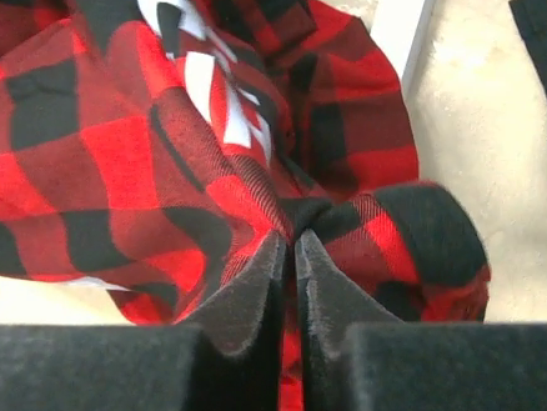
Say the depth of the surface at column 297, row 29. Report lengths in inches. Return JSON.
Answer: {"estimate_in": 12.8}
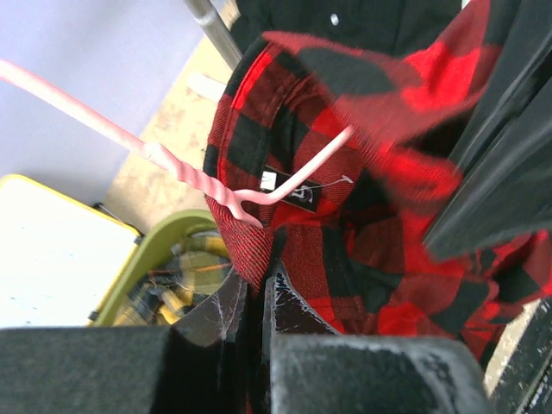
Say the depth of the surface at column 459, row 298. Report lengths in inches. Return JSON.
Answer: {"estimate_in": 7.3}
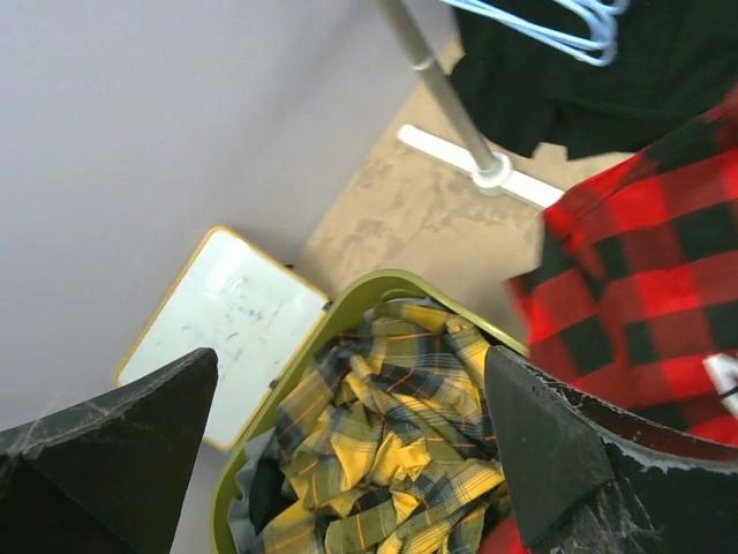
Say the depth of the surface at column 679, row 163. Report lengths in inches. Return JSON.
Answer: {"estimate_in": 12.2}
